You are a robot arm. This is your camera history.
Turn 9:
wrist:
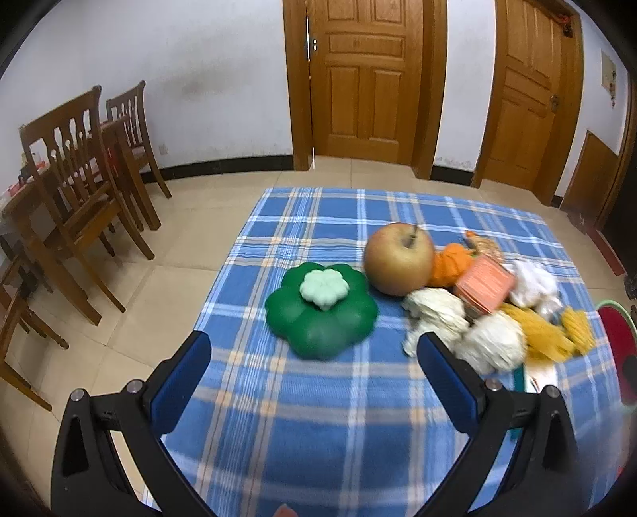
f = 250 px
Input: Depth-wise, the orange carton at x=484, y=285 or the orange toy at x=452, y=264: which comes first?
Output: the orange carton
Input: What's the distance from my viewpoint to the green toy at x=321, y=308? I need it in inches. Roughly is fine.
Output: roughly 7 inches
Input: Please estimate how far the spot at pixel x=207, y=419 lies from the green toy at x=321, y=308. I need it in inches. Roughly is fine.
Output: roughly 5 inches
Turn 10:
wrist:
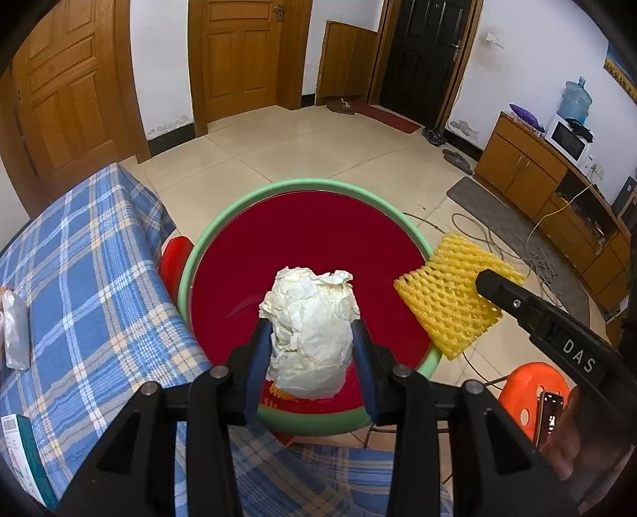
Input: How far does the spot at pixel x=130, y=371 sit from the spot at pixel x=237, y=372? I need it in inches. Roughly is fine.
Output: roughly 4 inches
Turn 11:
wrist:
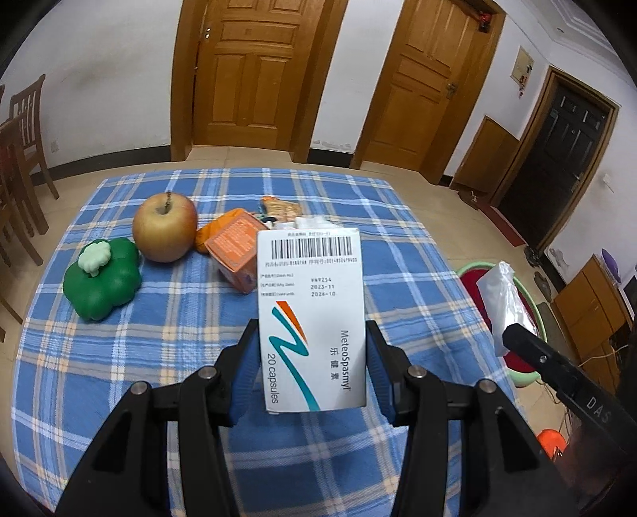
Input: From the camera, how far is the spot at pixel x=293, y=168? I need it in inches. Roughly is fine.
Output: roughly 63 inches
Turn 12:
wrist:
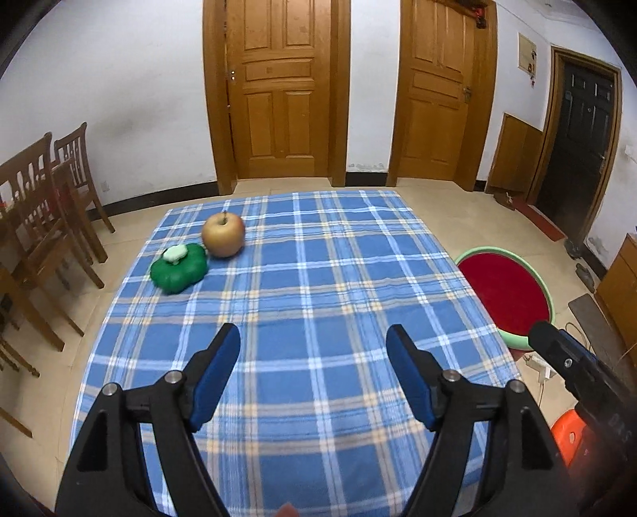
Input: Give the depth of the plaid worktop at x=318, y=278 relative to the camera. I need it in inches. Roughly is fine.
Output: roughly 13 inches
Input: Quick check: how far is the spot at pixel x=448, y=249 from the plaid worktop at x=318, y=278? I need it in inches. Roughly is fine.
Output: roughly 49 inches
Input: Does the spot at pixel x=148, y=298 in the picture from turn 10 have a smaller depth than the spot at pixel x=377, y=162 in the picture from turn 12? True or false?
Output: true
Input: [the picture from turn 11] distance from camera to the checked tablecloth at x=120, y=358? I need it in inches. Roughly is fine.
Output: roughly 5 inches
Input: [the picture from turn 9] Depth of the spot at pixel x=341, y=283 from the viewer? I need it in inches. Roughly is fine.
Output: roughly 8 inches
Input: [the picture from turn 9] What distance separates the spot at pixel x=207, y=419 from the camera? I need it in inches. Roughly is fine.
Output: roughly 6 inches
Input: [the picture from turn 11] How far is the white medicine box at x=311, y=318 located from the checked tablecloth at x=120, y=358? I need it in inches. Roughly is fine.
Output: roughly 7 inches
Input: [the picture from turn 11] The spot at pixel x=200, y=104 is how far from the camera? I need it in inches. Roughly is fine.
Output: roughly 54 inches
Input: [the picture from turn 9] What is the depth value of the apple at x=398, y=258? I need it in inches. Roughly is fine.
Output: roughly 8 inches
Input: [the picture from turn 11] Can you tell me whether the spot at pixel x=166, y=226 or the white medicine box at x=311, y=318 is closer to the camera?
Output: the white medicine box at x=311, y=318
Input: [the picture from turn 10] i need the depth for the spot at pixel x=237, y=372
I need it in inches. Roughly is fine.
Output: roughly 3 inches
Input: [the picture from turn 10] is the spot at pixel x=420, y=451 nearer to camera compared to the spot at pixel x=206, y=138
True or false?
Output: true
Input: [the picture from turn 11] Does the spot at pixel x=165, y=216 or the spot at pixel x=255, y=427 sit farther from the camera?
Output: the spot at pixel x=165, y=216
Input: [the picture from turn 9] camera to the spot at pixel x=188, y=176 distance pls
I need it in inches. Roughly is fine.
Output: roughly 70 inches
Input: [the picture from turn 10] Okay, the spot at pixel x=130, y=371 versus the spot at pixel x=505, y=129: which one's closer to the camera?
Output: the spot at pixel x=130, y=371
